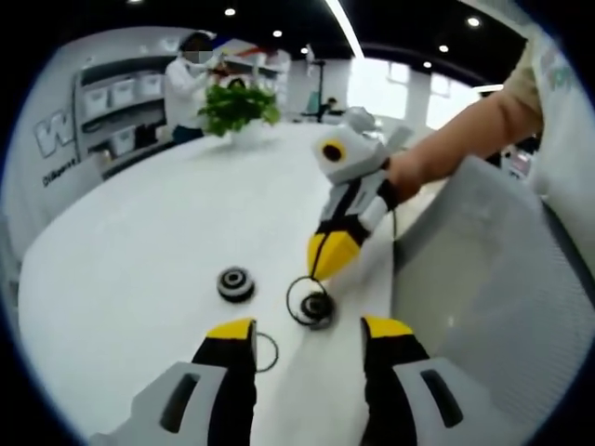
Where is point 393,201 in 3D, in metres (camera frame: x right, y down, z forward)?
(0.107, -0.033, 0.219)

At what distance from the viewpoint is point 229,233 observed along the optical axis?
304 mm

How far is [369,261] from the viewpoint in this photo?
26.7 cm

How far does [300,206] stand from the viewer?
38.1cm

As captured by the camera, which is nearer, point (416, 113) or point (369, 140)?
point (369, 140)

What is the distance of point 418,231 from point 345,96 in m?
5.200

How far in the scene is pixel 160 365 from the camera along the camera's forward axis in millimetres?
124

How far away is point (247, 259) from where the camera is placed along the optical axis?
260mm

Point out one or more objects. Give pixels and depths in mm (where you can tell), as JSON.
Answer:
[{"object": "thin black rubber ring", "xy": [296, 295]}, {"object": "person", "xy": [188, 78]}, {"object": "potted plant", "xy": [237, 104], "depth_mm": 624}, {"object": "loose ring", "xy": [267, 351]}, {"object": "small metal wheel", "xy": [316, 311], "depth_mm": 180}]

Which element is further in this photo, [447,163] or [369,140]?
[447,163]

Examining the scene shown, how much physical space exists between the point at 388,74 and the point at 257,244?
5455mm

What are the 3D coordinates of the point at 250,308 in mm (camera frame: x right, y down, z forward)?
(-59, 88, 200)

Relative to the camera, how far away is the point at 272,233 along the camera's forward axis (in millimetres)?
310

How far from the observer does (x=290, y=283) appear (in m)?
0.231

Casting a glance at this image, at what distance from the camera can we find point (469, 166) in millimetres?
193

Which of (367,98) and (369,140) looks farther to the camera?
(367,98)

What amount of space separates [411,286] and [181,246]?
1.170 feet

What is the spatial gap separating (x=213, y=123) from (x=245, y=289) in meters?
0.757
